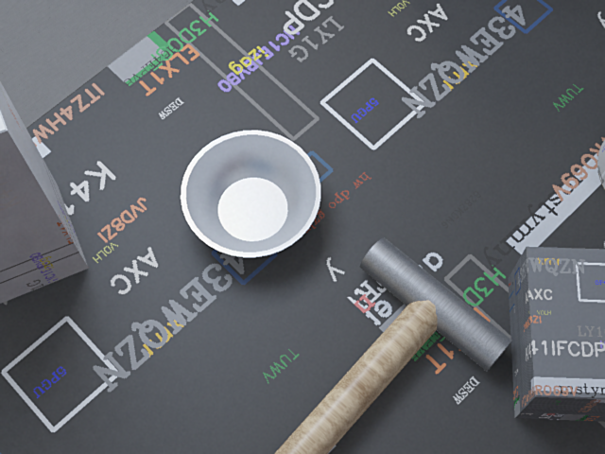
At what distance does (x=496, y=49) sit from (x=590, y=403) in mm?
293

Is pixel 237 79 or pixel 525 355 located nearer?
pixel 525 355

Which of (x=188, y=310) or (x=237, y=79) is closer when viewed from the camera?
(x=188, y=310)

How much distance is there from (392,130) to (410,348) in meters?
0.176

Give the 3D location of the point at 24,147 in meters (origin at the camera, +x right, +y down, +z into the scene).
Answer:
(-0.159, -0.046, 0.544)

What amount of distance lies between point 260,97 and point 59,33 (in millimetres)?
1086

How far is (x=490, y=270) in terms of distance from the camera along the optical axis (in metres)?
0.667

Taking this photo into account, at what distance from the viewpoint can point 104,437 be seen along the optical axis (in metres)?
0.622

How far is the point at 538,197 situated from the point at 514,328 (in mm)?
108

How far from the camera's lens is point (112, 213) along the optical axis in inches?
26.98

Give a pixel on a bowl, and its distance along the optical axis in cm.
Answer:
[250,194], 68.6 cm

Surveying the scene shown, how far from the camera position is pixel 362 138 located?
2.325 ft

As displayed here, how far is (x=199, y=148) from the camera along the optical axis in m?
0.706

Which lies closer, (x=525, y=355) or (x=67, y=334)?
(x=525, y=355)

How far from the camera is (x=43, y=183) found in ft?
1.874

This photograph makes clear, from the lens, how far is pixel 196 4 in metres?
0.757

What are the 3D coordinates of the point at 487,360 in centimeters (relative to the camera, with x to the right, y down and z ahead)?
(12.0, 8.7, 61.9)

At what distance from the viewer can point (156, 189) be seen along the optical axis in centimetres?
69.3
